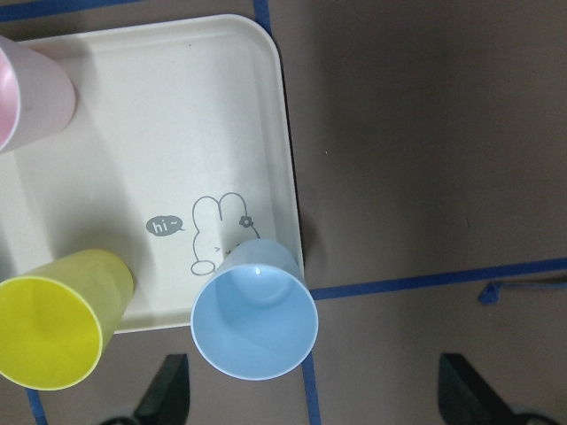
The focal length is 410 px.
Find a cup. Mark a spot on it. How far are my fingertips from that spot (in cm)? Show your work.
Where the fingertips would meet: pixel (317, 361), depth ~ 16.0 cm
Cup: pixel (62, 309), depth ~ 29.5 cm
Forward = object depth - fingertip depth = 29.5 - 16.0 = 13.5 cm
Right of the fingertips ~ -17.3 cm
Down from the fingertips ~ 1.1 cm
Total distance = sqrt(forward**2 + right**2 + down**2) = sqrt(13.5**2 + (-17.3)**2 + 1.1**2) = 22.0 cm
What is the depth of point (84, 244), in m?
0.320
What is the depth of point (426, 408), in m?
0.363
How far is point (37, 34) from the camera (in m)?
0.284
